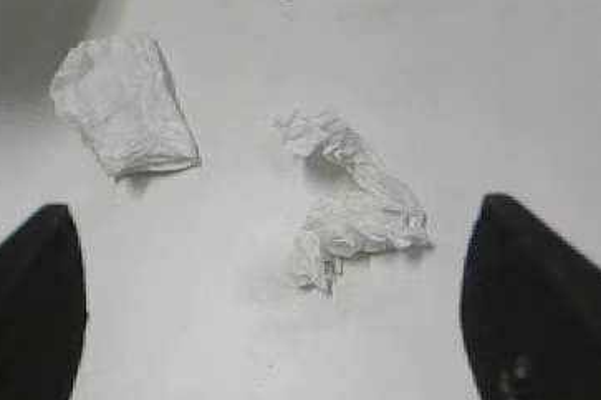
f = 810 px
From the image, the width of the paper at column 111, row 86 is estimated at 51 mm.
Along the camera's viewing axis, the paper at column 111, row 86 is 396 mm out.
